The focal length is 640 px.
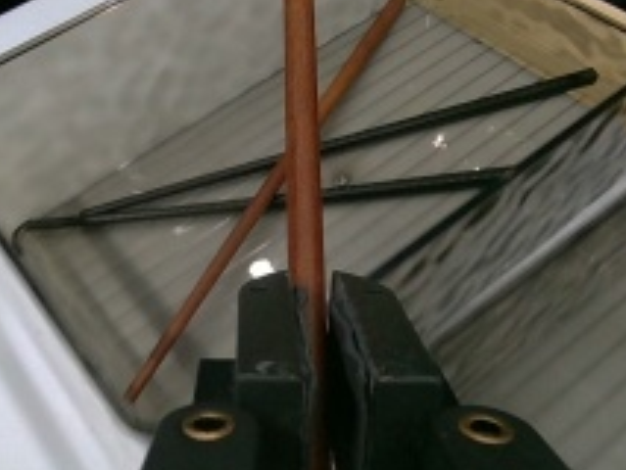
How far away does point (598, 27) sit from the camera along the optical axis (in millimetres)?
295

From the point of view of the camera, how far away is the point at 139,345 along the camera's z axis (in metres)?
0.24

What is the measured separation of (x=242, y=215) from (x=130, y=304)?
0.06 m

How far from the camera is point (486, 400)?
0.22 meters

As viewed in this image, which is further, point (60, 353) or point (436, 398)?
point (60, 353)

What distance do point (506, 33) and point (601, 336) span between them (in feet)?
0.53

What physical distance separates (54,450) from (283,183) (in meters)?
0.14

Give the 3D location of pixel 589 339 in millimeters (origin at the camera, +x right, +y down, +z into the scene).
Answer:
(97, 37, 235)

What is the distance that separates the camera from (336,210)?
270 mm

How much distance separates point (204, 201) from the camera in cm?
27.5

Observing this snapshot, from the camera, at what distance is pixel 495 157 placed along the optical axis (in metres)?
0.28

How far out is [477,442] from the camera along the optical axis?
67mm

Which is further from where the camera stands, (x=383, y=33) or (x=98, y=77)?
(x=383, y=33)

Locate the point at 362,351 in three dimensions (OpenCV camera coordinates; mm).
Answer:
(6, 14, 78)

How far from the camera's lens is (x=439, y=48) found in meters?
0.33

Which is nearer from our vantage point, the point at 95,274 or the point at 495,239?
the point at 495,239

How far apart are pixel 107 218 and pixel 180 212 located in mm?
32
